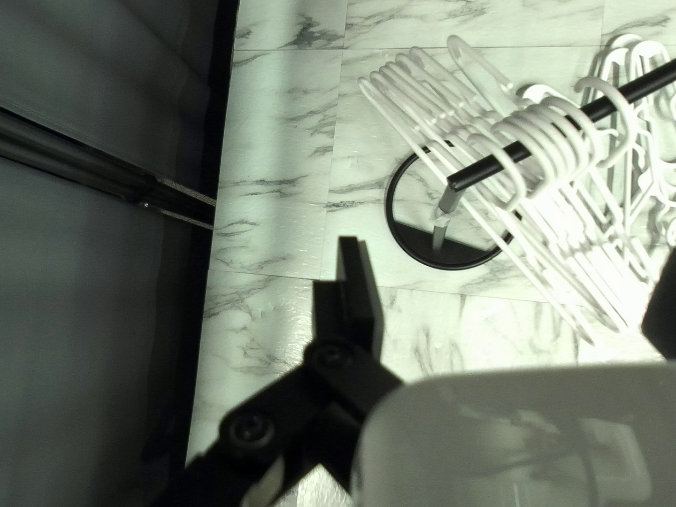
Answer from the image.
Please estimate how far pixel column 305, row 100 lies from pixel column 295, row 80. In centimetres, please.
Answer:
~3.3 cm
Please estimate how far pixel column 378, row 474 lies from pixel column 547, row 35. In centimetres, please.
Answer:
~69.0 cm
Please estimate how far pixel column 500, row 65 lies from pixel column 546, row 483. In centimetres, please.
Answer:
~66.4 cm
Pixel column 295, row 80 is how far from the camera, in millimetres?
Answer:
~698 mm
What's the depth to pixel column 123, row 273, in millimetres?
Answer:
~684 mm
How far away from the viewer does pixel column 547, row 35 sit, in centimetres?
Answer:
~64.8 cm
